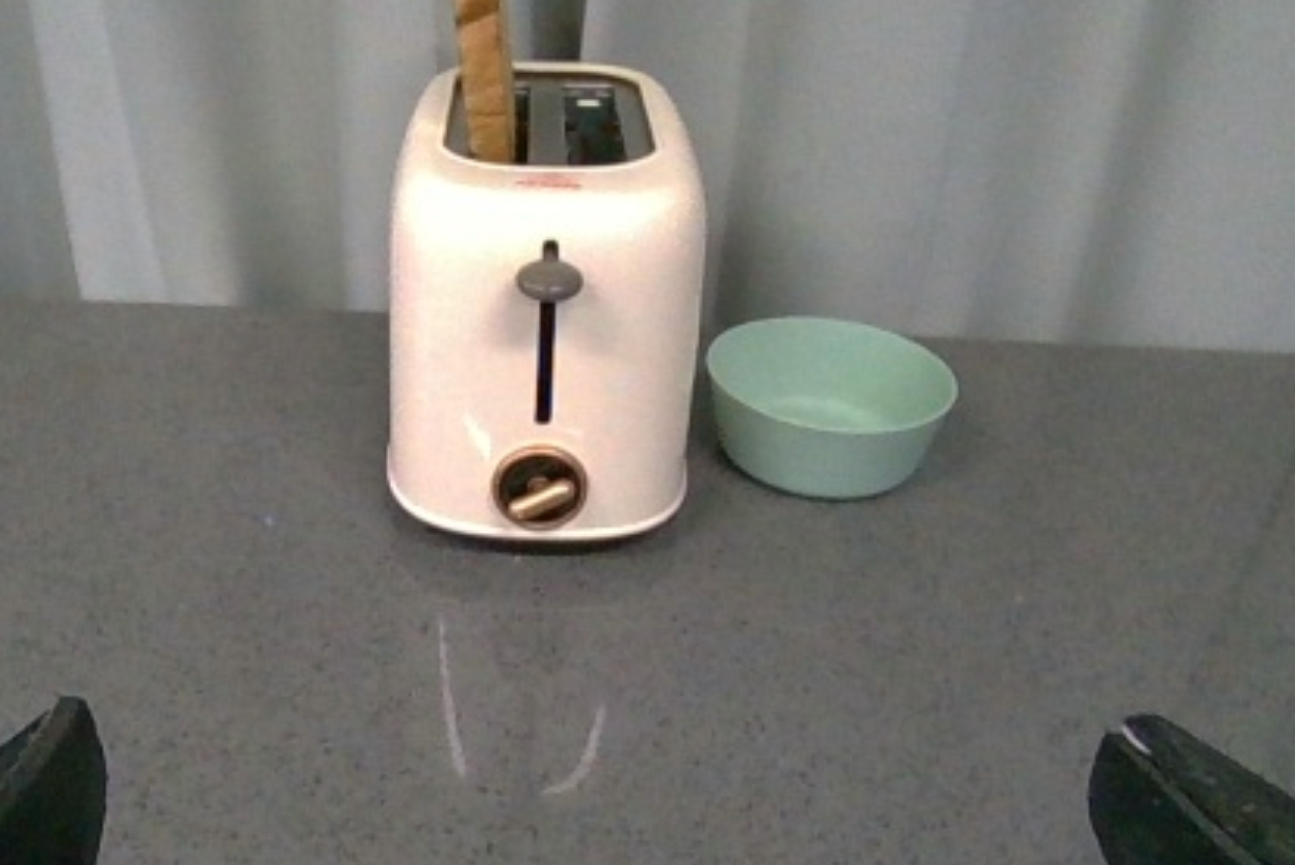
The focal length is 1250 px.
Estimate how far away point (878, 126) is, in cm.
68.3
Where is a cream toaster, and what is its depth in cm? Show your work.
Location: (544, 276)
Opposite edges: (390, 300), (699, 304)
Span in the image = sqrt((699 - 390)**2 + (304 - 300)**2) = 309 px
Real span ~ 12.3 cm
Depth = focal length * real span / span in the image = 1250 * 12.3 / 309 = 49.8 cm
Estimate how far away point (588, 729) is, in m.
0.458
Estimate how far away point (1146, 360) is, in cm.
74.0
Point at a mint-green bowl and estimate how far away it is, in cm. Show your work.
Location: (847, 379)
Opposite edges: (716, 409), (947, 409)
Span in the image = 947 - 716 = 231 px
Real span ~ 11.3 cm
Depth = focal length * real span / span in the image = 1250 * 11.3 / 231 = 61.1 cm
